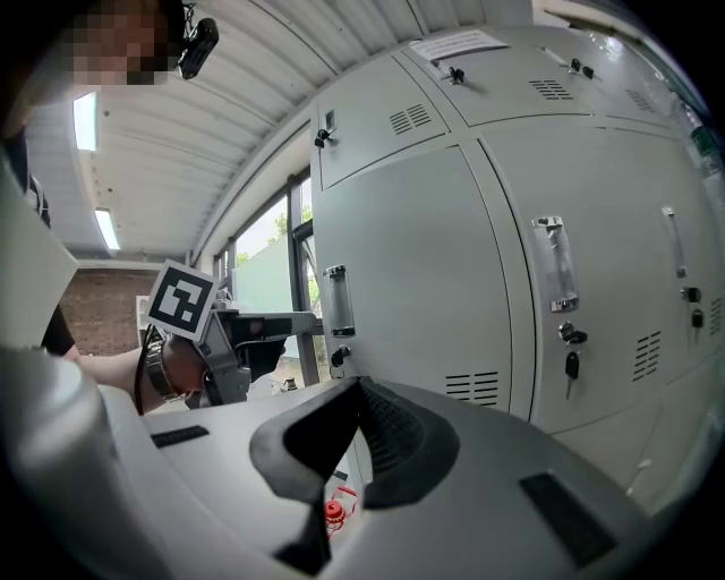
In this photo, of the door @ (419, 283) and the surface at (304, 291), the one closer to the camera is the door @ (419, 283).
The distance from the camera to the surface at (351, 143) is 11 inches.
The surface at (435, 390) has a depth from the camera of 8 inches.
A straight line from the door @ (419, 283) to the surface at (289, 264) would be 55 inches long.
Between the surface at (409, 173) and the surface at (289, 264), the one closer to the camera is the surface at (409, 173).
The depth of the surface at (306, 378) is 51 inches.
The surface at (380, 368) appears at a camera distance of 9 inches.
